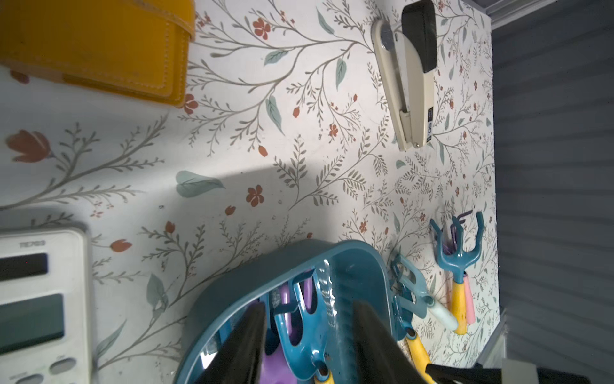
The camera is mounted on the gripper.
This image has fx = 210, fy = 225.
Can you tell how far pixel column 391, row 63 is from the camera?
Looks like 264mm.
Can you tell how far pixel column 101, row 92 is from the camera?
Looks like 126mm.
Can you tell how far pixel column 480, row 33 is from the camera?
Looks like 435mm.
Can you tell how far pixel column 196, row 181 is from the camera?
Looks like 156mm.
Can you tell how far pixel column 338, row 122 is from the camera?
Looks like 231mm.
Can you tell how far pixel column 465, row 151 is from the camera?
Looks like 417mm.
